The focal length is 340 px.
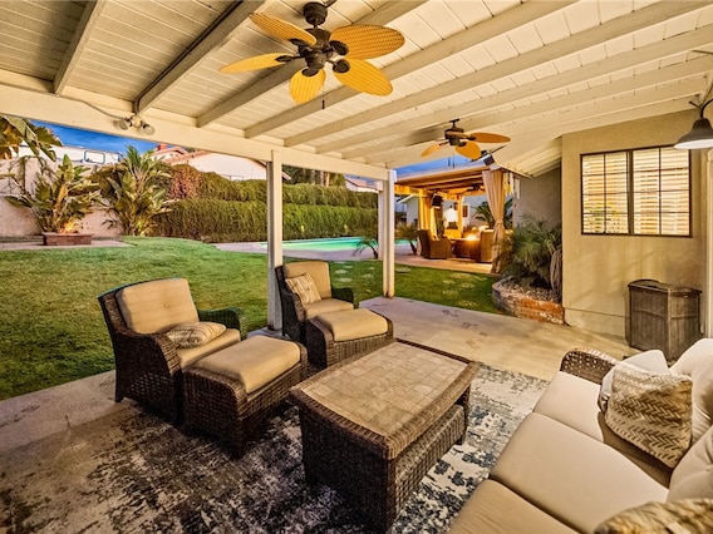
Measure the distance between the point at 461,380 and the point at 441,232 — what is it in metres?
12.8

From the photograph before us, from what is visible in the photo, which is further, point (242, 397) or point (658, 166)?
point (658, 166)

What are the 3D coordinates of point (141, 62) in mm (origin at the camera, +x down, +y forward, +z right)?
(-1702, 2797, -1786)

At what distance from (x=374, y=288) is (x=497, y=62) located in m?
5.79

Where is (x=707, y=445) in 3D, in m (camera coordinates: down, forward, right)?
(0.67, 1.29, 1.31)

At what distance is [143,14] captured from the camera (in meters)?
2.17

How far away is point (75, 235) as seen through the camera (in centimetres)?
679

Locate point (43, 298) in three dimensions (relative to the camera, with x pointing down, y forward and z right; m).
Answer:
(0.55, 5.74, -5.35)

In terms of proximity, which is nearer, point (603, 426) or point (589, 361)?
point (603, 426)

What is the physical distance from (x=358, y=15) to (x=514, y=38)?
3.95 ft

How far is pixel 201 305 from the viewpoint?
637 cm

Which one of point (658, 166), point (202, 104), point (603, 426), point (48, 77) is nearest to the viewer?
point (603, 426)

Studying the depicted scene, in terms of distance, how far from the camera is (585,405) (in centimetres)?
201

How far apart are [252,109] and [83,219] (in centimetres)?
541

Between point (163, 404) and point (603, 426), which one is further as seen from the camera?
point (163, 404)

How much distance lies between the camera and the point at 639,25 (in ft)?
7.62

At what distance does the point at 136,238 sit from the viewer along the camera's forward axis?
776 cm

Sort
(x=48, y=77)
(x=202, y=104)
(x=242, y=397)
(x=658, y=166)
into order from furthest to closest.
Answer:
(x=658, y=166) → (x=202, y=104) → (x=48, y=77) → (x=242, y=397)

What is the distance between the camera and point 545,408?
1988 mm

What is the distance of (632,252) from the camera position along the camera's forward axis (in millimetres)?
4768

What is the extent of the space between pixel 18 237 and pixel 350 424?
7.74m

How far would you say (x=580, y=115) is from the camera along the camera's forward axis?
175 inches

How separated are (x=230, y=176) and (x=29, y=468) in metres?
9.23
